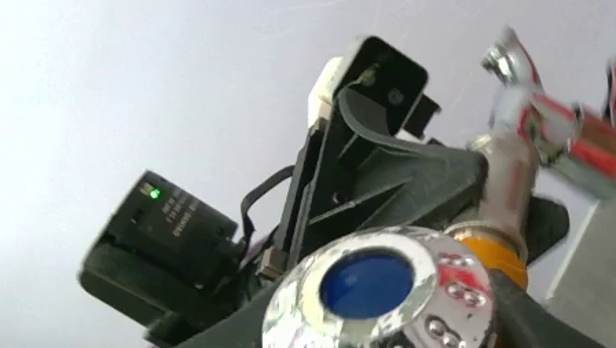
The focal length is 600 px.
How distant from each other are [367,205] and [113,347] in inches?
24.87

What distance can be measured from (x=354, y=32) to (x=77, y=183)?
0.352 meters

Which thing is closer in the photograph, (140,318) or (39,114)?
(140,318)

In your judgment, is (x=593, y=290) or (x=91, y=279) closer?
(x=91, y=279)

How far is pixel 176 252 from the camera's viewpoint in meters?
0.285

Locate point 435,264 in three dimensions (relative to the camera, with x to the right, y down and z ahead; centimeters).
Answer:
(2.2, 1.6, 10.1)

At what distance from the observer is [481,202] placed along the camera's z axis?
0.166m

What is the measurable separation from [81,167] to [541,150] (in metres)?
0.614

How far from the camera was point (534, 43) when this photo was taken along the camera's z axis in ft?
2.157

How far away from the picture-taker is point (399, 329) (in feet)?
0.299

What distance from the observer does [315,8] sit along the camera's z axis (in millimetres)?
664

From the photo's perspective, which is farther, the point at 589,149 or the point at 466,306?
the point at 589,149

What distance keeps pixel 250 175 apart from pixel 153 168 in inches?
4.24

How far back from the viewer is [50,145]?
0.704 metres

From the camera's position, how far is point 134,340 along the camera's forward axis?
749mm

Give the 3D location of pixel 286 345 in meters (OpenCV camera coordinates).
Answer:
(-0.003, 0.028, 0.098)

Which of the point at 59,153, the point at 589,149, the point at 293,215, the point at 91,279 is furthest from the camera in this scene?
the point at 59,153

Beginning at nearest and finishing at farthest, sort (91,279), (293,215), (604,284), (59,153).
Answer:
(293,215)
(91,279)
(604,284)
(59,153)

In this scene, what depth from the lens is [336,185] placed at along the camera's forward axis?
0.236 metres

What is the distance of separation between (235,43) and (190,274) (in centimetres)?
43.3

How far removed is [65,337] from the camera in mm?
748

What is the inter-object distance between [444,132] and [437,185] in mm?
519

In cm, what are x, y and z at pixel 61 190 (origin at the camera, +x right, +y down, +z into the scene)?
(-27.1, 2.0, 71.4)
